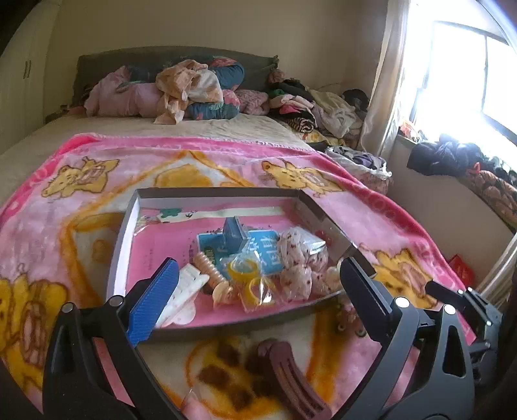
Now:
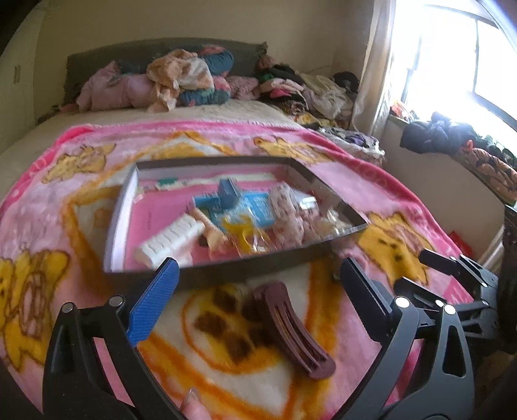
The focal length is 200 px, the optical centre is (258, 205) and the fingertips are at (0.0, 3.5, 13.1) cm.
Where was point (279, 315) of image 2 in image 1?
[282, 370]
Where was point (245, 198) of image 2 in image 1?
[252, 239]
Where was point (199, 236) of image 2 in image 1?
[203, 286]
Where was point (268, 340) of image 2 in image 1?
[270, 390]
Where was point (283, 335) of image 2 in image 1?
[284, 388]
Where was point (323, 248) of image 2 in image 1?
[330, 300]
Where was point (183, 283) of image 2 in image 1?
[187, 334]
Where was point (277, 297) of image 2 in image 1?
[281, 355]
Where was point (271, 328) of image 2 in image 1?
[273, 381]
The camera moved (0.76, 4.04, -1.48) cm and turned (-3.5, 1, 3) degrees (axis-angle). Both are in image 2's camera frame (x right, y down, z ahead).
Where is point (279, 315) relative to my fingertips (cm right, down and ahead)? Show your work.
In image 1: (282, 370)
Lens distortion: too large to triangulate
Estimated depth ≈ 15.3 cm
Right of the camera ≈ 1.8 cm
Down from the camera ≈ 9.5 cm
From the fingertips = (right, down, depth) - fingertips = (1.8, 9.5, 15.3) - (0.0, 3.5, 13.1) = (1.8, 6.0, 2.2) cm
If I closed now, would that point be between the fingertips? no
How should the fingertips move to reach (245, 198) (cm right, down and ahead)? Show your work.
In image 1: (252, 239)
Lens distortion: small
Without the rotation = (252, 239) rotated by (3.5, -1, -3) degrees = (250, 227)
Disparity in y = 227 - 198 = 29 px
Pixels from centre = 227 - 205 = 22 px
Depth = (focal length × move down - pixels from centre × move ahead) / disparity = (200 × 4.04 - 22 × (-1.48)) / 29 = (808 - (-32.56)) / 29 = 840.56 / 29 = 29.0 cm
Right of the camera = (x - centre x) × depth / focal length = (245 - 258) × 29.0 / 200 = -1.9 cm
Down from the camera = (y - centre y) × depth / focal length = (198 - 205) × 29.0 / 200 = -1.0 cm
From the fingertips = (right, down, depth) - fingertips = (-1.9, -1.0, 29.0) - (0.0, 3.5, 13.1) = (-1.9, -4.5, 15.9) cm
If I closed now, would that point be between the fingertips? no
